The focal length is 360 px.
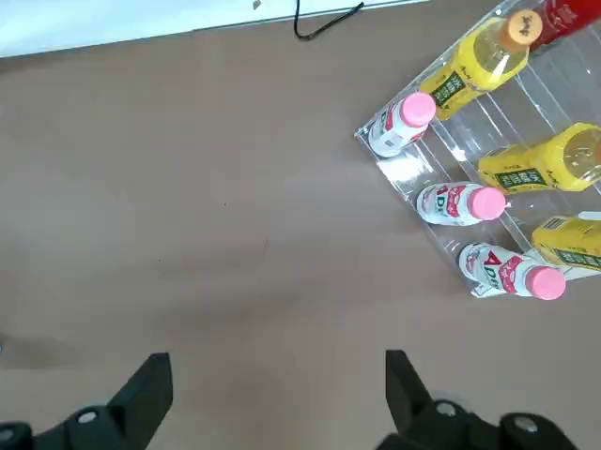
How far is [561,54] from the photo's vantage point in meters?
0.546

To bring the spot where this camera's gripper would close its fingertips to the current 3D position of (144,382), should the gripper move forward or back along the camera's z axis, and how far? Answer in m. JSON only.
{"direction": "back", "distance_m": 0.040}

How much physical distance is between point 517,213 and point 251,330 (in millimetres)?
486

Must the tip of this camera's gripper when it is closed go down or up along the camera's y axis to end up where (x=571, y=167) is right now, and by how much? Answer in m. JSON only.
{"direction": "up", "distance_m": 0.113}

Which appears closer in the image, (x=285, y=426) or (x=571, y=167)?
(x=571, y=167)

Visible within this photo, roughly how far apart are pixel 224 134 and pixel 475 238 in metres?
0.465

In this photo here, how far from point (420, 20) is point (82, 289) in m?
0.754

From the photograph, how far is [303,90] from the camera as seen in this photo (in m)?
0.618

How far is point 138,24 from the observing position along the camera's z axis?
0.607 m

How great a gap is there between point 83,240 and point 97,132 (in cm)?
19.4

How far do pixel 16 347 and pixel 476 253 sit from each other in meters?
0.825

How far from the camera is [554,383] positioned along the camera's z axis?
629 millimetres

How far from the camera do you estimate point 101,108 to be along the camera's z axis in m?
0.634

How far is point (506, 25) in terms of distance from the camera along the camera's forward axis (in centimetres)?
32.4

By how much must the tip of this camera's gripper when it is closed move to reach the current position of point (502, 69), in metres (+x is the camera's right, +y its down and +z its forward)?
(0.205, -0.208, 0.196)

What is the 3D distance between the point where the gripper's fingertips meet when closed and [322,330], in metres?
0.504

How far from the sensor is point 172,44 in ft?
2.044

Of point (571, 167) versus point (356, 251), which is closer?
point (571, 167)

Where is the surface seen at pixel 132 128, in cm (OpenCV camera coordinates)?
(-29.6, -17.2, 63.4)

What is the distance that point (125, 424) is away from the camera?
0.105 metres

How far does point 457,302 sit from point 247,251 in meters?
0.376

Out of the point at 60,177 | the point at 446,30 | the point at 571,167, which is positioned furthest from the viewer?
the point at 60,177

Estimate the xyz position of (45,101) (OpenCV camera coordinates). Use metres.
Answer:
(-0.453, -0.222, 0.638)

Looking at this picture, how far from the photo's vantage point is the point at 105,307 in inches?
25.74

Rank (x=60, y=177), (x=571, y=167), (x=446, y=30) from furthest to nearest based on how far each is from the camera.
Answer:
1. (x=60, y=177)
2. (x=446, y=30)
3. (x=571, y=167)

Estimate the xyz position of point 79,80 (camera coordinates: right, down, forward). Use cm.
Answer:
(-39.1, -25.8, 63.3)

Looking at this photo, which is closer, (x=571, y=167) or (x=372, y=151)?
(x=571, y=167)
